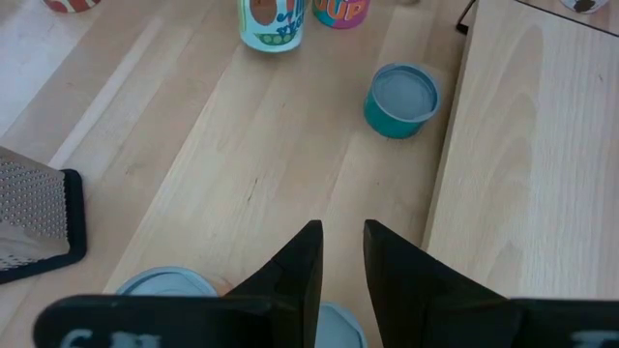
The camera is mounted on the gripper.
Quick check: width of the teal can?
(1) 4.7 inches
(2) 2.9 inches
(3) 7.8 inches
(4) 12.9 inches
2
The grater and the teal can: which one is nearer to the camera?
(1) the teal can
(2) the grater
2
